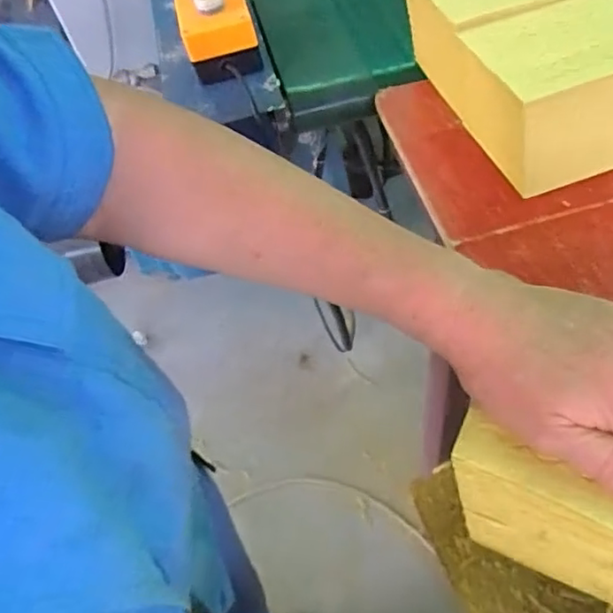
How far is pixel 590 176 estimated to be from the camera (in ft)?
1.664

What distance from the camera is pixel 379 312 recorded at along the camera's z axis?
0.316 meters

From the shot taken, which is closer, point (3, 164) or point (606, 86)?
point (3, 164)

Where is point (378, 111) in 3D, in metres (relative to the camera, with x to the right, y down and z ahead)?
(0.077, -0.211, 0.606)

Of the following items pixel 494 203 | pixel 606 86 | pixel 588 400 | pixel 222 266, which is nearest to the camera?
pixel 588 400

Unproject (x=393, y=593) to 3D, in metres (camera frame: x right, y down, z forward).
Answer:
(0.162, 0.481, 1.144)

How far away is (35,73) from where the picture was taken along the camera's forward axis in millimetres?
289

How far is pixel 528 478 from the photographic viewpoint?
0.288 meters

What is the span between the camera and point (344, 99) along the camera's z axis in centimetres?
64.1

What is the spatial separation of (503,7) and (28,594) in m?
0.518

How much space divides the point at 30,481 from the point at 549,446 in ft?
0.688

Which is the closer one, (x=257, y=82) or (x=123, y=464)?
(x=123, y=464)

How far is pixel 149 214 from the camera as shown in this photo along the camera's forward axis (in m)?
0.329

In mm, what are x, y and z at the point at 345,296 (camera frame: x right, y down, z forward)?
(22, -8, 322)

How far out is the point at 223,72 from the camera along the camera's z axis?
600mm

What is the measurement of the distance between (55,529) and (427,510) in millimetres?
771

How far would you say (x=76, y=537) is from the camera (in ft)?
0.793

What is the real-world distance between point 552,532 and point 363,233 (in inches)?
6.93

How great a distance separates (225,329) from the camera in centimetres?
147.4

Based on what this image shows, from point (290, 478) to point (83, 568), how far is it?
1.092 metres

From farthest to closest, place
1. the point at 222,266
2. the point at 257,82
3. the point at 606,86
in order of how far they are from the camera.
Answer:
the point at 257,82 → the point at 606,86 → the point at 222,266

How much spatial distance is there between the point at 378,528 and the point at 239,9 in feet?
3.223

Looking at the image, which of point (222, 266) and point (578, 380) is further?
point (222, 266)
